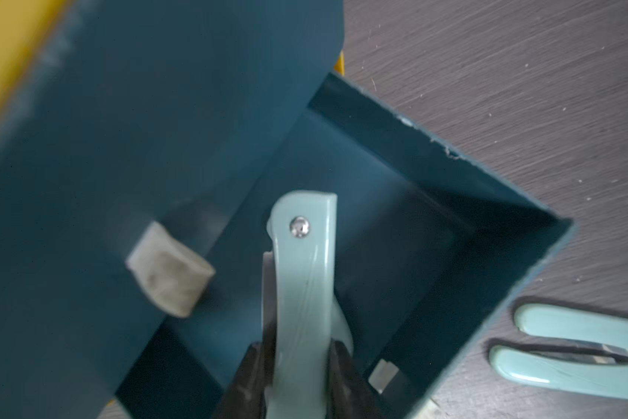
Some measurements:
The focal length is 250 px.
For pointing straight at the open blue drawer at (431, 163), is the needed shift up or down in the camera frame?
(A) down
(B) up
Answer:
B
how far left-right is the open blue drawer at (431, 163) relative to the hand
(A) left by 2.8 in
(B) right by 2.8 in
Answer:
B
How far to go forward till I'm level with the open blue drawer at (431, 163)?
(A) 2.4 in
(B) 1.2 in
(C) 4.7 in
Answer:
A
